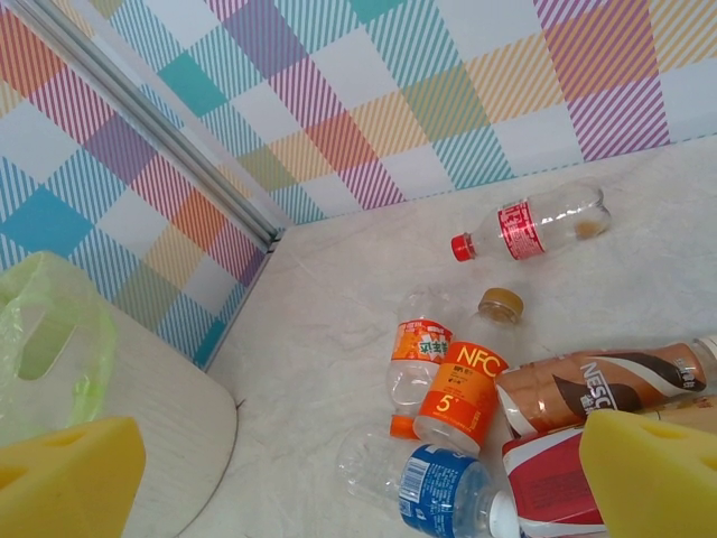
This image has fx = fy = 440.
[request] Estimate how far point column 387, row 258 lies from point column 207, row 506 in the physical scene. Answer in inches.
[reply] 15.2
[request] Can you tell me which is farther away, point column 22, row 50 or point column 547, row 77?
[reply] point column 22, row 50
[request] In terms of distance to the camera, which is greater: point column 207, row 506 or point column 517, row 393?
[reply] point column 207, row 506
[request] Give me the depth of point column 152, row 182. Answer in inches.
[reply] 29.8
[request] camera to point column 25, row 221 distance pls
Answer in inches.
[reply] 24.0
